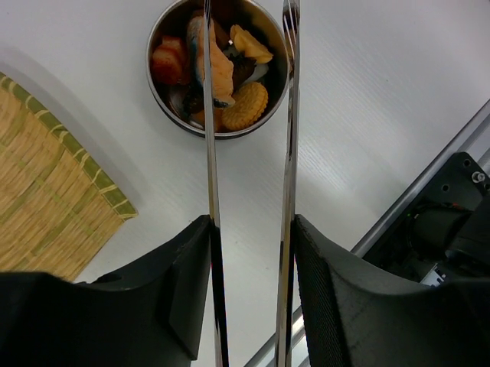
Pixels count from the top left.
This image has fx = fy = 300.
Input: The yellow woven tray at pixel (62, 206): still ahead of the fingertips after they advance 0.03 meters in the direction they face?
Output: Yes
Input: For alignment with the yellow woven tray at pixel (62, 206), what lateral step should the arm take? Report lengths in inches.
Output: That's 6.8 inches to the left.
